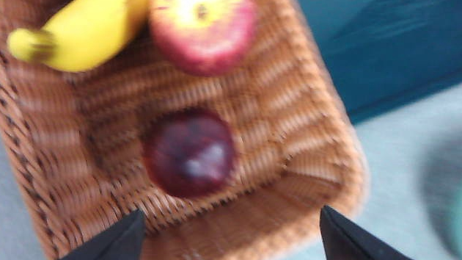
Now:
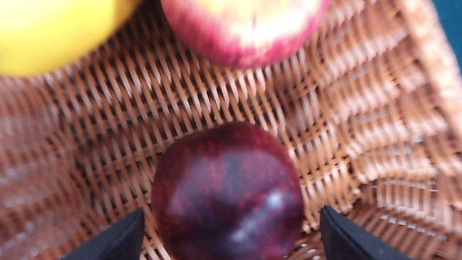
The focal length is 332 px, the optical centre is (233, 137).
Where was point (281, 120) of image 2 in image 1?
[232, 115]
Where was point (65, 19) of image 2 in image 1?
[95, 39]
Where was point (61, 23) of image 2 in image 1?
[93, 42]
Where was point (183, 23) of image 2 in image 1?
[165, 44]
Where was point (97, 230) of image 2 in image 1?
[103, 182]
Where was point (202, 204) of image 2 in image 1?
[174, 147]
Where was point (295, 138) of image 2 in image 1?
[242, 127]
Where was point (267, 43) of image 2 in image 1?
[216, 56]
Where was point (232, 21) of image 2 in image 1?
[194, 44]
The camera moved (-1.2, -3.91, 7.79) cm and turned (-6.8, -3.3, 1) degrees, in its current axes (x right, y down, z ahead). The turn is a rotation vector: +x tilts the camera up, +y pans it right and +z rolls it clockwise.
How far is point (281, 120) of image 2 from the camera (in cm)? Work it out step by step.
Match in image 1: (232, 115)
Lens distortion: small
Without the rotation = (232, 115) rotated by (6.8, 3.3, -1) degrees = (251, 75)
Parallax in y = 75 - 120 = -45 px
Pixels from centre = 75 - 137 = -62 px
Depth = (focal length · move down - pixels from centre · move ahead) / parallax = (332 · (-3.91) - (-62) · 7.79) / (-45) = (-1298.12 - (-482.98)) / (-45) = -815.14 / (-45) = 18.1 cm
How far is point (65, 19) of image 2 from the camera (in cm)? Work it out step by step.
Match in image 1: (95, 39)
Lens distortion: small
Without the rotation = (95, 39) rotated by (6.8, 3.3, -1) degrees = (110, 0)
Parallax in x = 110 - 65 = 45 px
Pixels from centre = 110 - 233 = -123 px
Depth = (focal length · move right - pixels from centre · move ahead) / parallax = (332 · (-1.2) - (-123) · 7.79) / 45 = (-398.4 - (-958.17)) / 45 = 559.77 / 45 = 12.4 cm
